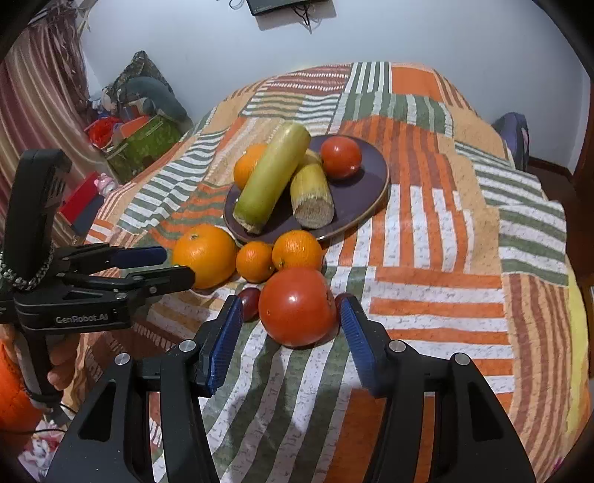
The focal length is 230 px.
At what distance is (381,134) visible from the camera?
0.301 m

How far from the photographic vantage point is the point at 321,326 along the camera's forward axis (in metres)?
0.127

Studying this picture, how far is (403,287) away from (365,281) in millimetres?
29

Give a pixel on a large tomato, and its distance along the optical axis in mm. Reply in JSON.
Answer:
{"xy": [297, 307], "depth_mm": 125}

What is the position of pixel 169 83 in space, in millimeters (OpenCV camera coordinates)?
(-838, -1131, 1134)

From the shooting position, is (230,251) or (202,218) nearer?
(230,251)

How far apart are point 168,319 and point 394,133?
0.382 m

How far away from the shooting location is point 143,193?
1.148 feet

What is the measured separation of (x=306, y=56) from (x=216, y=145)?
0.985 m

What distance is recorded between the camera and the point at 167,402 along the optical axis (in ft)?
0.153

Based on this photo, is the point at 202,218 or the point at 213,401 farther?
the point at 202,218

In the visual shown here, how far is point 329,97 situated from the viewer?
15.69 inches

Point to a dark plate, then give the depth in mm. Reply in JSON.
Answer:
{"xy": [364, 193], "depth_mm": 209}

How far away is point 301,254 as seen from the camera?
159 millimetres

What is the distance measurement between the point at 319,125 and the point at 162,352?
0.391 metres

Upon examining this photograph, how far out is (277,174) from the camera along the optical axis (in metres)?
0.207

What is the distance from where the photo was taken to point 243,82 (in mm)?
1112

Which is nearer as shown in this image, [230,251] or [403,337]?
[403,337]

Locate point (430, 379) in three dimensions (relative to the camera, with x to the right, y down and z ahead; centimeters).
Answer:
(5.0, 4.8, 6.1)
